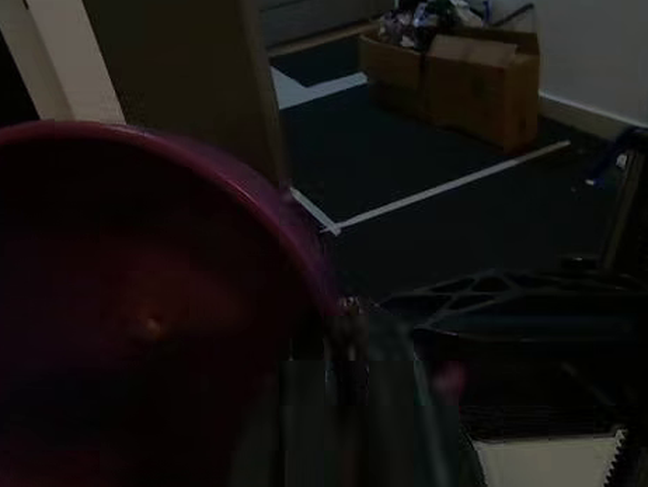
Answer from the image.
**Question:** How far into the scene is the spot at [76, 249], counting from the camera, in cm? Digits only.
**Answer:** 13.5

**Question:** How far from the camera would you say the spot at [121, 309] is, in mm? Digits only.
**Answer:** 146

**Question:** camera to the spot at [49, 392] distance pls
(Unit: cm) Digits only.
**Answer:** 13.4

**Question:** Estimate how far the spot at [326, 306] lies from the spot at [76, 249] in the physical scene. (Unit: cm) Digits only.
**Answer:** 7.4

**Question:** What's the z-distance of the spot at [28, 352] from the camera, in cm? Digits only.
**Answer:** 13.1

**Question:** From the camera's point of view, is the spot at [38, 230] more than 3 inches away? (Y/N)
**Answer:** Y

